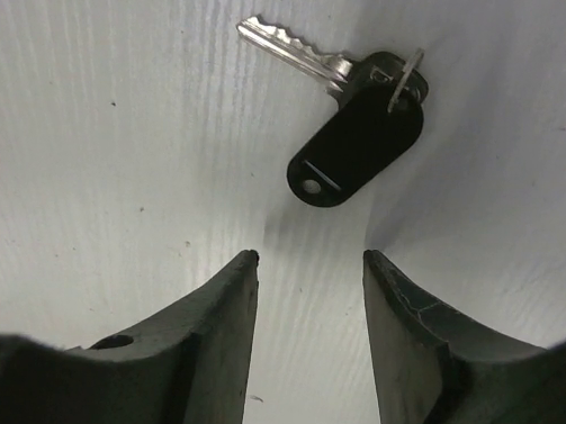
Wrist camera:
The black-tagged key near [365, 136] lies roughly 2 in from the fingertips.
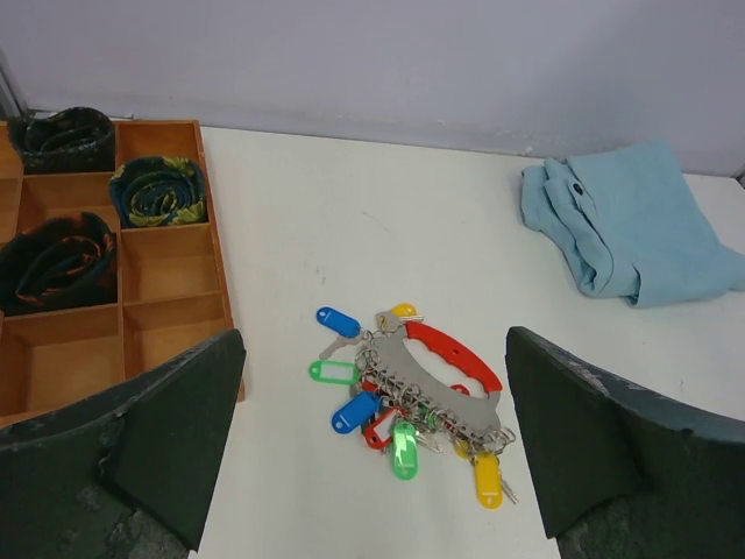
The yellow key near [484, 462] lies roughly 12 in from the fingertips.
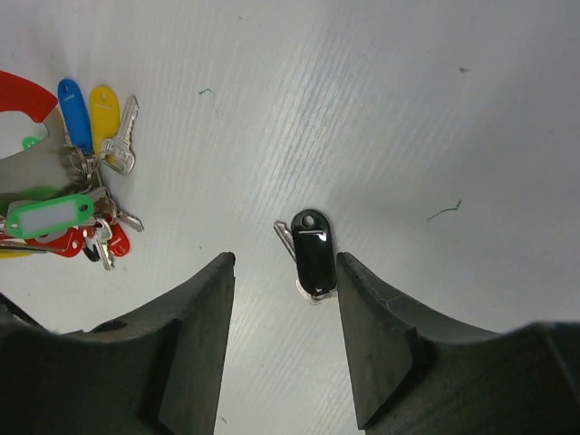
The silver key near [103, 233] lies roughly 7 in from the fingertips.
